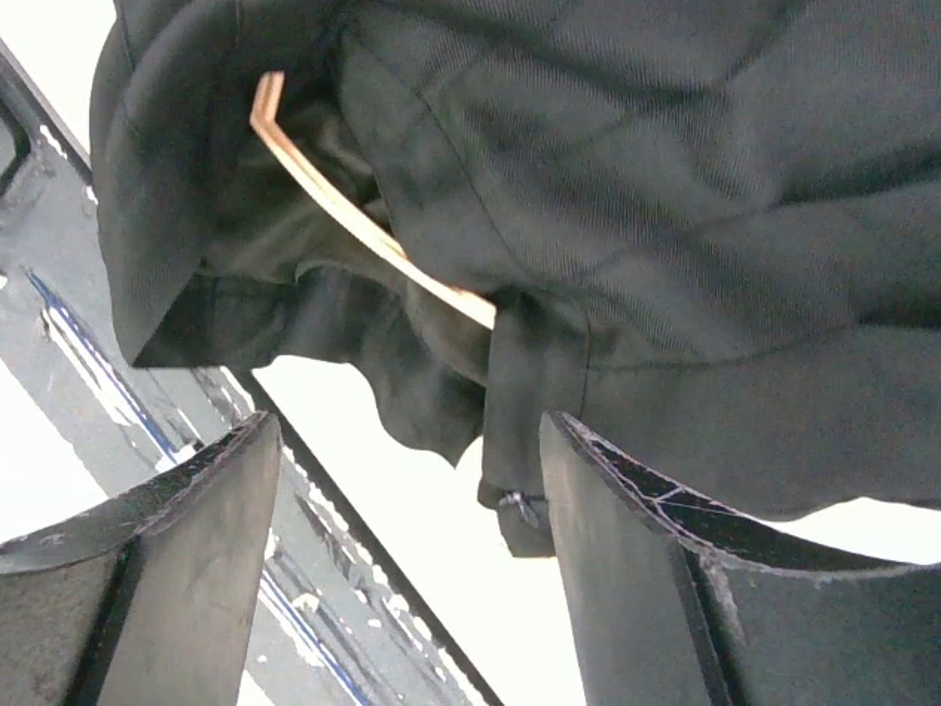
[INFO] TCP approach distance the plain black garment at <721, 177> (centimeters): 8.2
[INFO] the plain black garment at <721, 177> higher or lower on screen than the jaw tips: higher
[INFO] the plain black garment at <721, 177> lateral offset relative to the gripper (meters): right: 0.095
